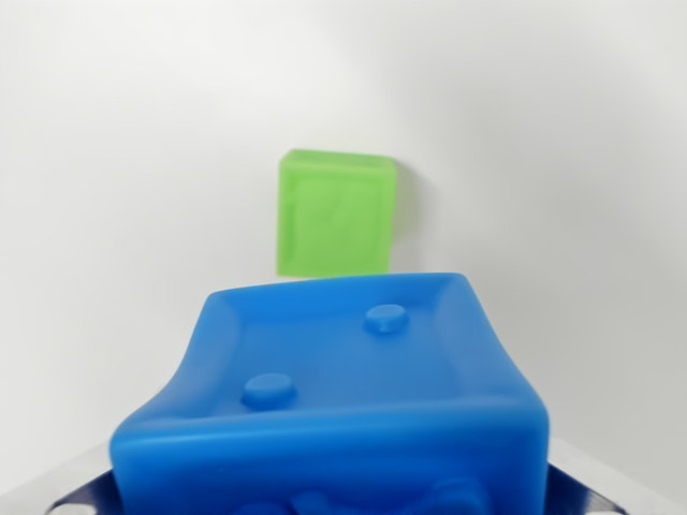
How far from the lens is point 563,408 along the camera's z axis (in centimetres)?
33.5

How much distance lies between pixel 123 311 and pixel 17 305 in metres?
0.061

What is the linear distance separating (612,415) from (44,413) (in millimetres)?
348

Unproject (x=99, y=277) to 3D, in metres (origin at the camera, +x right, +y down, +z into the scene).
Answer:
(-0.144, 0.010, 0.311)

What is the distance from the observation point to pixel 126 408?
33.5 centimetres

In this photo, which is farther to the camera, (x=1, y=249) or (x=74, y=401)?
(x=74, y=401)

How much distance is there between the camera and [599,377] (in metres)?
0.329

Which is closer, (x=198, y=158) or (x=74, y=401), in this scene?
(x=198, y=158)

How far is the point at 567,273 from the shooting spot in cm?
31.0

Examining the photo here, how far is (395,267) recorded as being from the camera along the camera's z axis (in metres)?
0.309

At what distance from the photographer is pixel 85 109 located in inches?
11.25

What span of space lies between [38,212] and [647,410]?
37.4 centimetres

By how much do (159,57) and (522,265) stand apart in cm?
22.4

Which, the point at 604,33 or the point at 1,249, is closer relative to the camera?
the point at 604,33

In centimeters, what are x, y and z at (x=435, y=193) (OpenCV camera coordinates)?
(4.6, -3.6, 29.7)

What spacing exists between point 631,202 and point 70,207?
30.7 cm

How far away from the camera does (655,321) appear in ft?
1.045

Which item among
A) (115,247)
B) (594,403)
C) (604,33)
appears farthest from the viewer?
(594,403)

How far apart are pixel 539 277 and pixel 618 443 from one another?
12.4 centimetres

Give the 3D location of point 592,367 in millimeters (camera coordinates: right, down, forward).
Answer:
(143, 65, 327)

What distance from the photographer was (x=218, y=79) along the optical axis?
0.922 feet

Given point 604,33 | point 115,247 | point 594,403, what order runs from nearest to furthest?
point 604,33 < point 115,247 < point 594,403

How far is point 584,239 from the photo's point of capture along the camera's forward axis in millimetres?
305
